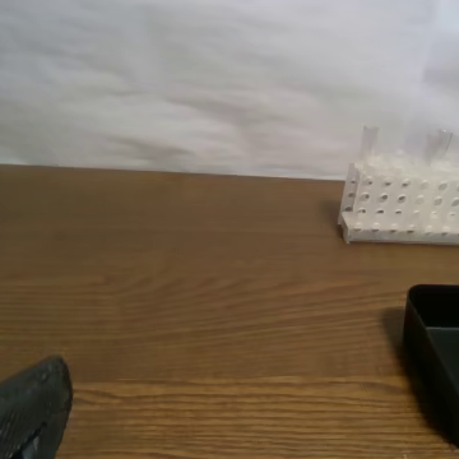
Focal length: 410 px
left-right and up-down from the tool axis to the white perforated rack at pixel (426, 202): Right: 17 centimetres; down: 11 centimetres.
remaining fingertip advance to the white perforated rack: 37 centimetres.
